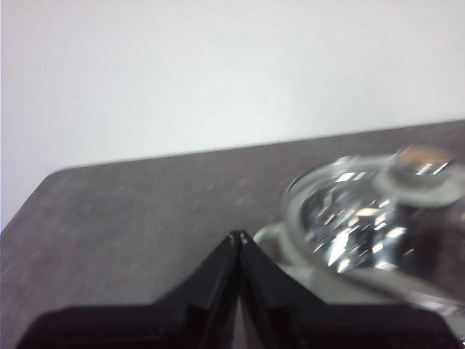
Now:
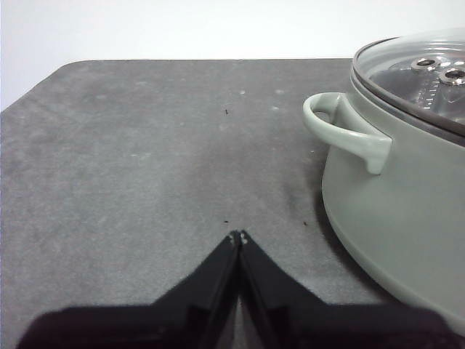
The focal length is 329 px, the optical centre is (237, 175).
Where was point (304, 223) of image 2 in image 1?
hidden
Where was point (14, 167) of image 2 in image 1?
[17, 294]
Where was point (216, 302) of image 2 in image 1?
on the gripper
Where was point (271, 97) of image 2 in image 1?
[235, 190]
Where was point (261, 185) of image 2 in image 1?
hidden
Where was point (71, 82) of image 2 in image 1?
[56, 195]
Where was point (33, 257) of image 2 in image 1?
out of view
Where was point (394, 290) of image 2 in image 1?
out of view
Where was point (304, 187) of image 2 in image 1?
hidden
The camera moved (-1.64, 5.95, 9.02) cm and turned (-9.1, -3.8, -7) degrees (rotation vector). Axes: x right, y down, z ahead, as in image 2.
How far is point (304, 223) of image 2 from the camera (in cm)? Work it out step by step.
Match in image 1: hidden, so can't triangulate
Depth ≈ 30.5 cm
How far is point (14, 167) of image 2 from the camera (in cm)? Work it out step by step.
Match in image 1: (17, 294)
Lens distortion: small
With the camera's turn undone = (17, 294) rotated by (9.1, 3.8, 7) degrees = (46, 210)
Parallax in y = 210 - 167 = 43 px
Pixels from centre = 210 - 175 = 35 px
Depth = (focal length · move down - pixels from centre · move ahead) / parallax = (329 · 5.95 - 35 · 9.02) / 43 = (1957.55 - 315.7) / 43 = 1641.85 / 43 = 38.2 cm
